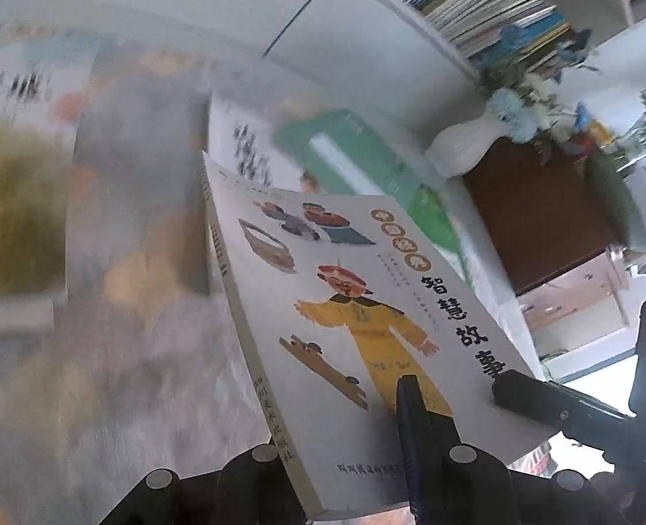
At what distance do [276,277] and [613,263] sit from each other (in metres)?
0.73

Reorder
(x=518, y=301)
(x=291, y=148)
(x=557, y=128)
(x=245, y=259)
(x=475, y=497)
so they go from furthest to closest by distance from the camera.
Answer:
1. (x=518, y=301)
2. (x=557, y=128)
3. (x=291, y=148)
4. (x=245, y=259)
5. (x=475, y=497)

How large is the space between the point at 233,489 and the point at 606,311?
199.2 cm

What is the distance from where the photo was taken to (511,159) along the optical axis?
0.65 meters

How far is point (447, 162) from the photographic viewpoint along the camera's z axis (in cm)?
61.7

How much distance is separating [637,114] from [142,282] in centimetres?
112.0

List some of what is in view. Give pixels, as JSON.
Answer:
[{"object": "book", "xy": [369, 314]}]

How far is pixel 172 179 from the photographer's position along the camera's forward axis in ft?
0.80

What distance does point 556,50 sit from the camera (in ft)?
1.53

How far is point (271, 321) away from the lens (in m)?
0.13

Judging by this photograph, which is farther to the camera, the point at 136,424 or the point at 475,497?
the point at 136,424

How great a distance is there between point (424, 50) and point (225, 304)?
51.6 centimetres

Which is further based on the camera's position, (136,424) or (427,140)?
(427,140)

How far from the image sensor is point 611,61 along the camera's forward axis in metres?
0.48

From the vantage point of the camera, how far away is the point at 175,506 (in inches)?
2.42

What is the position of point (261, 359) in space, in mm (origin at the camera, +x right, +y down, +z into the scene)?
(-20, 30, 109)

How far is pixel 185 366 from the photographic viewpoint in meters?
0.18

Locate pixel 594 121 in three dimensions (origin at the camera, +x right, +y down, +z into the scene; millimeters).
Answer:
(694, -398, 673)
